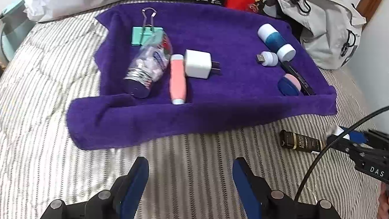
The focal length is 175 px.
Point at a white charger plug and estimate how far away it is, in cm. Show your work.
Position in the image: (198, 64)
Edge pixels: (200, 78), (204, 51)
Apparent size = √((204 − 200)² + (78 − 51)²) = 27 px
Actual size ≈ 3.2 cm
Depth = focal length × actual size / apparent size = 175 × 3.2 / 27 = 20.7 cm
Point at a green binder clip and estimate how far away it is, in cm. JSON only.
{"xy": [144, 35], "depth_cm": 21.6}
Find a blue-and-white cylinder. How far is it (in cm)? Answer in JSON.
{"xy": [276, 42], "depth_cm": 25.8}
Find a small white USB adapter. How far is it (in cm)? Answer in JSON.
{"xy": [268, 58], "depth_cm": 23.8}
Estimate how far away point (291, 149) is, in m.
0.19
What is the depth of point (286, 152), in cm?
18.7
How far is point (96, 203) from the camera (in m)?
0.07
